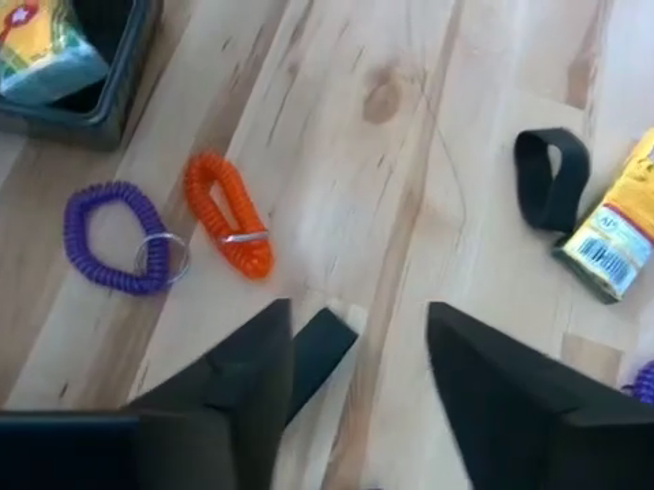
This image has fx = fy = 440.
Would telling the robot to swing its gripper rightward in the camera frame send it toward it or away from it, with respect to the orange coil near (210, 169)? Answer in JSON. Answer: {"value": "away from it"}
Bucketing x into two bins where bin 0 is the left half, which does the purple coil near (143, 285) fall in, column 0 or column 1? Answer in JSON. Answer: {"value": "column 0"}
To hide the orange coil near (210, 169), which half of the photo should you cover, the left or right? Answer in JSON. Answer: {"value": "left"}
